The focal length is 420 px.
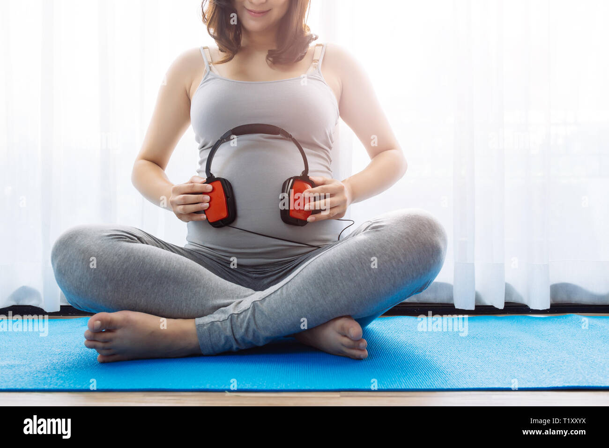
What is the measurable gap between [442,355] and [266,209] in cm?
42

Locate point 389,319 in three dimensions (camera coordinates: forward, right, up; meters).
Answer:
(1.11, 0.23, -0.25)

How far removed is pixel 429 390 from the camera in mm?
573

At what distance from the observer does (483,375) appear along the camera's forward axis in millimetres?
630

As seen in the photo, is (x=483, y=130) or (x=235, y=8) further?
(x=483, y=130)

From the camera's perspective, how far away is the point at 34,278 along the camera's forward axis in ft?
3.92

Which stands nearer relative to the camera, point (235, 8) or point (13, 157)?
point (235, 8)

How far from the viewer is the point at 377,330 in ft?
3.19

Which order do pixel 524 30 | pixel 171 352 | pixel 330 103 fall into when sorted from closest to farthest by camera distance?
pixel 171 352 → pixel 330 103 → pixel 524 30

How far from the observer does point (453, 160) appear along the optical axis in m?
1.16

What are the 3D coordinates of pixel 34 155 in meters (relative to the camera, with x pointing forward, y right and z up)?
(1.20, -0.77, 0.20)

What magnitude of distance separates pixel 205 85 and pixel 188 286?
0.46 meters

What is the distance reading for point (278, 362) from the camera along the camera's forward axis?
26.5 inches

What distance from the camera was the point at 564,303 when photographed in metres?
1.18

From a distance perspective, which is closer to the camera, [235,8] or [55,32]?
[235,8]

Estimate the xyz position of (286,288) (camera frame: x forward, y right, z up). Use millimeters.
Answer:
(674, -28, -104)

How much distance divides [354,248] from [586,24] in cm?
105

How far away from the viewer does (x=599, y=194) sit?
3.87 ft

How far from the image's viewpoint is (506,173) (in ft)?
3.86

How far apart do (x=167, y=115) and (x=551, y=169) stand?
3.42 ft

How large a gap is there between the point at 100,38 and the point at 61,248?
2.40 feet

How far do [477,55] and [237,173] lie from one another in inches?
30.7

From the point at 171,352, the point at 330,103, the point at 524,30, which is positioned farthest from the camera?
the point at 524,30
